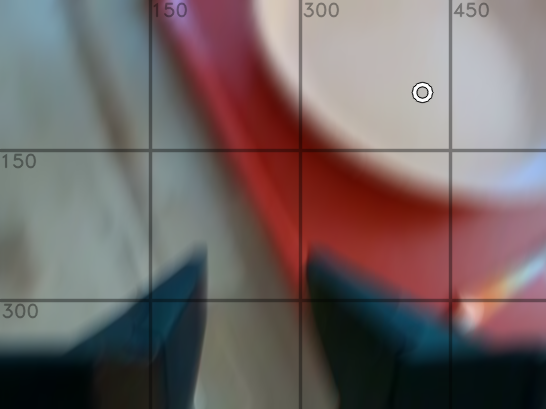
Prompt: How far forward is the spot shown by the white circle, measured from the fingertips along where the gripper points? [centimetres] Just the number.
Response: 17.2

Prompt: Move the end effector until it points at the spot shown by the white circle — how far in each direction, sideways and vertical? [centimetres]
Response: 12.7 to the right and 4.0 up

